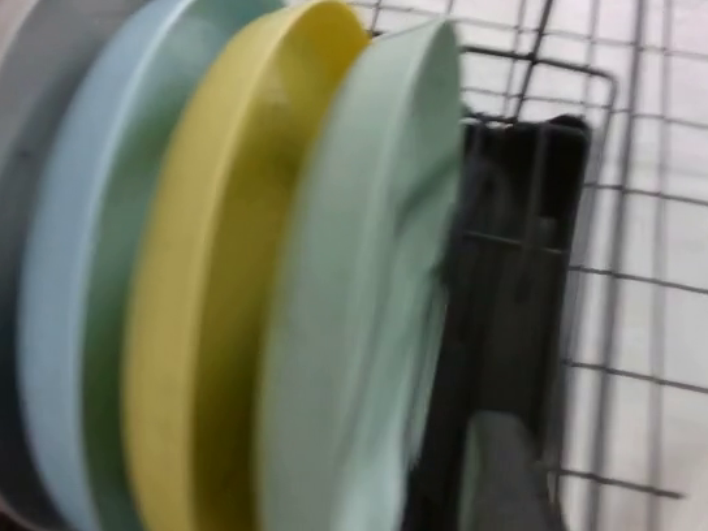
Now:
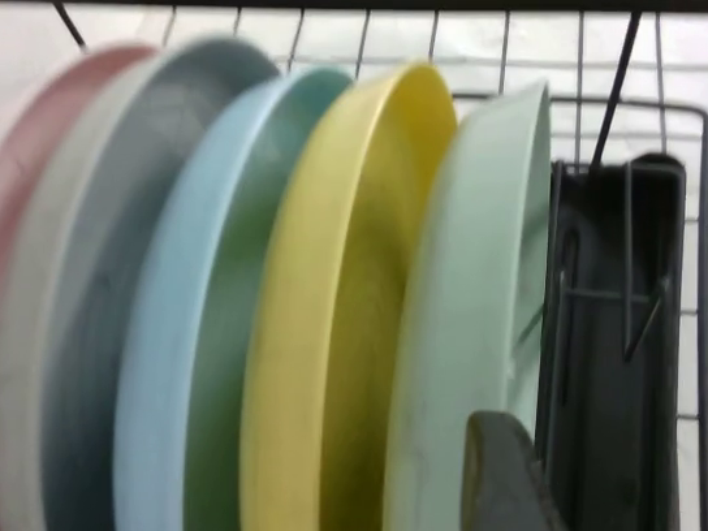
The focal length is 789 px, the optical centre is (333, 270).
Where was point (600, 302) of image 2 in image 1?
[506, 249]
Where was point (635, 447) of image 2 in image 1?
[519, 379]
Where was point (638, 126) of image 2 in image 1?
[564, 91]
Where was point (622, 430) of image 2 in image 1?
[510, 364]
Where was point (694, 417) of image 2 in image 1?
[576, 358]
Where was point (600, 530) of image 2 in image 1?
hidden
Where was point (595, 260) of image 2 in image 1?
[506, 210]
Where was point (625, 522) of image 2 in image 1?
hidden
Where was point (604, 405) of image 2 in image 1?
[496, 341]
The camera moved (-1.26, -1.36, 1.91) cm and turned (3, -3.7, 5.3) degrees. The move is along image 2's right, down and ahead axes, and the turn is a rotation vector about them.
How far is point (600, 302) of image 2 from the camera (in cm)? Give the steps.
Match in image 1: (506, 249)
Lens distortion: small
Corrected for the turn = (506, 249) rotated by (-3, 3.7, -5.3) degrees = (559, 272)
Parallax in x = 559 - 600 = -41 px
Pixels from centre = 559 - 333 = 226 px
Depth = (focal length * move right - pixels from centre * move ahead) / parallax = (789 * (-1.26) - 226 * 1.91) / (-41) = (-994.14 - 431.66) / (-41) = -1425.8 / (-41) = 34.8 cm
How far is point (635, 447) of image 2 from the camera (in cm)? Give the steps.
Match in image 1: (519, 379)
Lens distortion: small
Corrected for the turn = (519, 379) rotated by (-3, 3.7, -5.3) degrees = (587, 403)
Parallax in x = 587 - 635 = -48 px
Pixels from centre = 587 - 333 = 254 px
Depth = (focal length * move right - pixels from centre * move ahead) / parallax = (789 * (-1.26) - 254 * 1.91) / (-48) = (-994.14 - 485.14) / (-48) = -1479.28 / (-48) = 30.8 cm
